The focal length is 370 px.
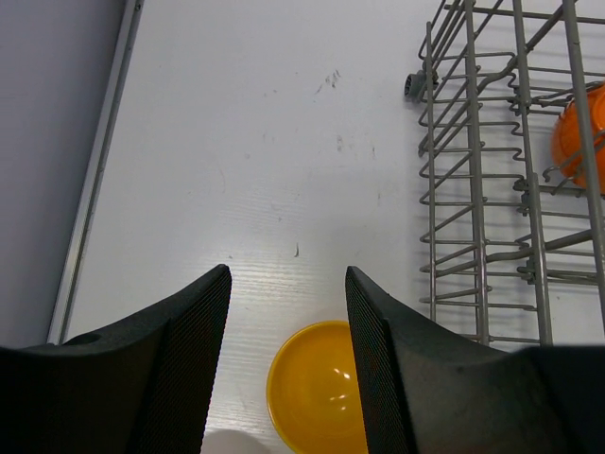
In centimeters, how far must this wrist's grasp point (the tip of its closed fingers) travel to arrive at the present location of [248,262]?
23.6

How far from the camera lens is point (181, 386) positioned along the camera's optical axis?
9.3 cm

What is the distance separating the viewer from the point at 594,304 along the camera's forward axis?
0.375 metres

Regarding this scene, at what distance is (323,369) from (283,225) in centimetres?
14.8

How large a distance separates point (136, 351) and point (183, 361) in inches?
1.09

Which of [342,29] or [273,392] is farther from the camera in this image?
[342,29]

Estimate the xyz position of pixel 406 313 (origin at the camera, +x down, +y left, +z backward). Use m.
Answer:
(0.022, -0.027, -0.096)

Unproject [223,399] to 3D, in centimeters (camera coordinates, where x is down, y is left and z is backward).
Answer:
(16.0, 7.3, -34.6)

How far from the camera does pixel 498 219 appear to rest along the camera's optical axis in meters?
0.393

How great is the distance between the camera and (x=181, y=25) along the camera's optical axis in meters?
0.449

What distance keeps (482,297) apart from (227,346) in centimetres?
23.8

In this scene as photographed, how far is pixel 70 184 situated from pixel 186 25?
236 millimetres

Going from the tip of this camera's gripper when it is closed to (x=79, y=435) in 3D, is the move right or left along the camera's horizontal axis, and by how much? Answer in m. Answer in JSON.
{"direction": "left", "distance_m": 0.028}

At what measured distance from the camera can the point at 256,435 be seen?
1.113 feet

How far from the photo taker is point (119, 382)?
0.202 feet

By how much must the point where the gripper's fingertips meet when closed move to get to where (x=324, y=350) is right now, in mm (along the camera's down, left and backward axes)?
(94, -28, -192)

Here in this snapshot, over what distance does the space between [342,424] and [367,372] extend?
0.850 ft

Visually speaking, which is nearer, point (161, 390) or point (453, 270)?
point (161, 390)

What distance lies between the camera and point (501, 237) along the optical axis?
389 mm

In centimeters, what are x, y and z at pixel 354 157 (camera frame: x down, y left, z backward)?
(-8.0, -6.0, -41.2)

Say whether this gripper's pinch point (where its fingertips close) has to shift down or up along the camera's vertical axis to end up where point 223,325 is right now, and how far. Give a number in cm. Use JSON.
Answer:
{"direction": "down", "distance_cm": 1.8}

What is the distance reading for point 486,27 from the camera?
46.0cm

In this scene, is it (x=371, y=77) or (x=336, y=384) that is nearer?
(x=336, y=384)

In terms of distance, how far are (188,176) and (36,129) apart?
0.476ft

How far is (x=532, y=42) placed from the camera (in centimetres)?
21.3

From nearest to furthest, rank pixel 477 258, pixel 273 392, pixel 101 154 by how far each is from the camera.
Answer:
pixel 477 258 < pixel 273 392 < pixel 101 154

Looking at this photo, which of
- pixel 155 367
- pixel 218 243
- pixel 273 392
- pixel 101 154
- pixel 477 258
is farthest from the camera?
pixel 101 154
